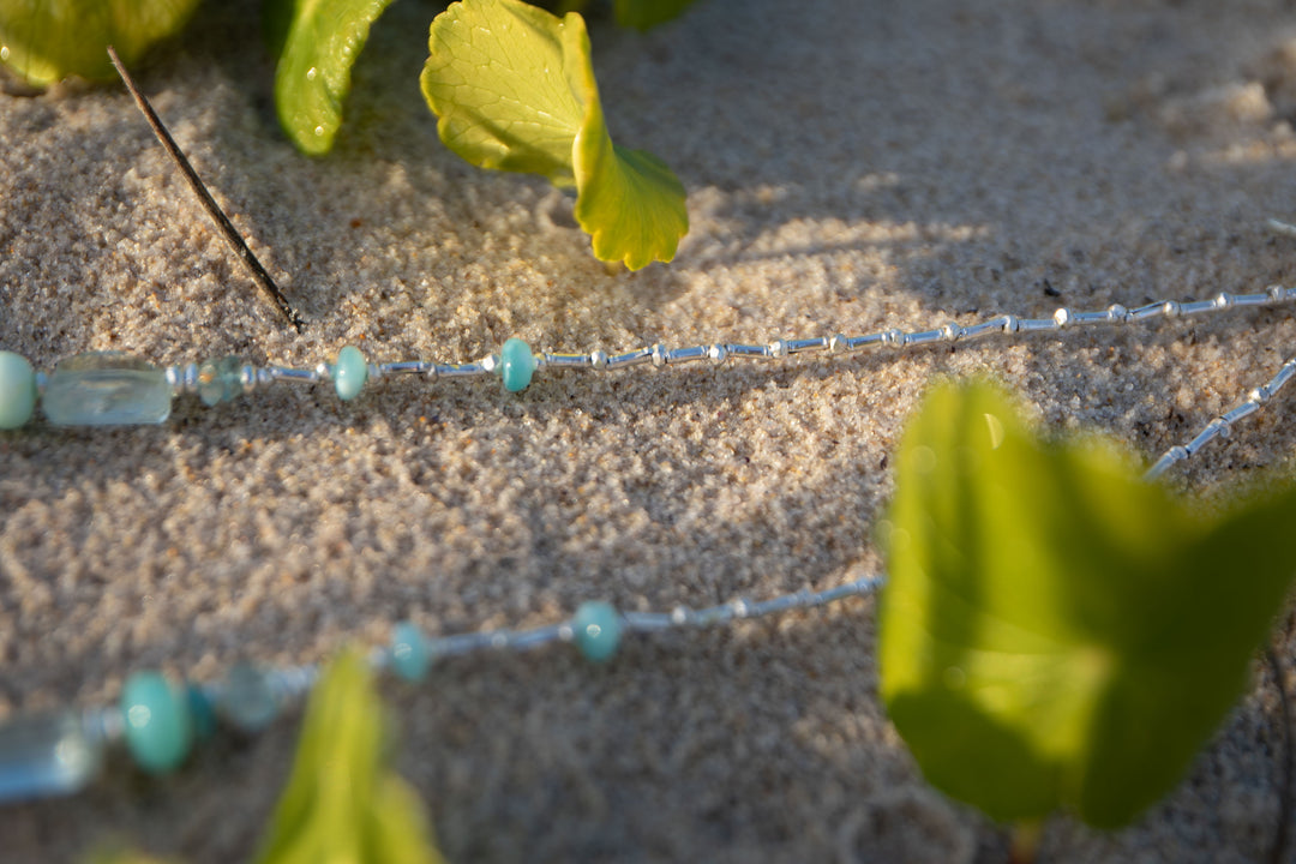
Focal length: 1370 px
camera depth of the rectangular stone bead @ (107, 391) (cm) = 13.4
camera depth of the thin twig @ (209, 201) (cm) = 14.5
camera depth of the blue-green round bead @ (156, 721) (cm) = 10.9
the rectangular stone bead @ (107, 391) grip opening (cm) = 0.7
